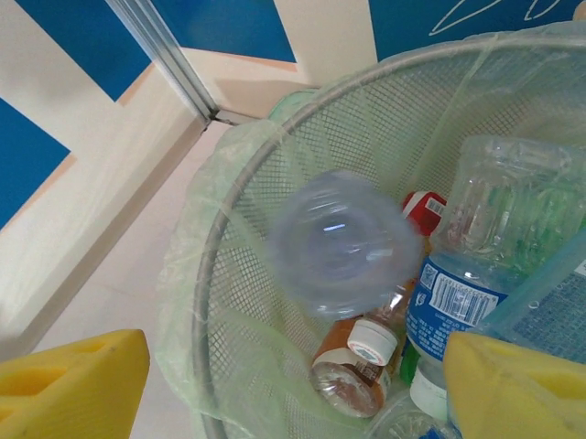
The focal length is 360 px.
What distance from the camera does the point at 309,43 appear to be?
445 millimetres

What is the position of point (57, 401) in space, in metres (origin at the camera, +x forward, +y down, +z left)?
(0.060, 0.031, 0.040)

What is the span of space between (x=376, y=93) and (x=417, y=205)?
100 mm

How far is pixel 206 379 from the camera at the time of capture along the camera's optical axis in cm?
15.7

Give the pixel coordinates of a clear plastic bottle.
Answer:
(343, 242)

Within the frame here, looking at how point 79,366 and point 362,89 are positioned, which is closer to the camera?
point 79,366

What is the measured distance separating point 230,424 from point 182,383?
0.131 feet

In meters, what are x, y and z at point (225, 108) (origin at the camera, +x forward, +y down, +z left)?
(0.716, -0.222, 0.131)

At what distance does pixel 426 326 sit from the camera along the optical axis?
0.190 m

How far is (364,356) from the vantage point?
0.770ft

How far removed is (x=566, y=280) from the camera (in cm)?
13.9

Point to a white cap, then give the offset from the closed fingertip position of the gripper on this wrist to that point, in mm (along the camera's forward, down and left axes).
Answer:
(374,341), offset (137, 45, -52)

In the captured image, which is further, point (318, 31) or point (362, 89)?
point (318, 31)

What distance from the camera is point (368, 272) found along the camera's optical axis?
0.220 metres

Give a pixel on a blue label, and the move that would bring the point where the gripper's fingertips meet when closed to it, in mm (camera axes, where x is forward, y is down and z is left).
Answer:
(458, 293), offset (85, 3, -82)

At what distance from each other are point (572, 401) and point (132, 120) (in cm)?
69.0

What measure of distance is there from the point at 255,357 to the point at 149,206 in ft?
1.646

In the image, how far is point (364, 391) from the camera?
0.772 ft

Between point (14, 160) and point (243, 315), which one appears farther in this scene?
point (14, 160)

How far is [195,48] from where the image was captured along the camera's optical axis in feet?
1.947
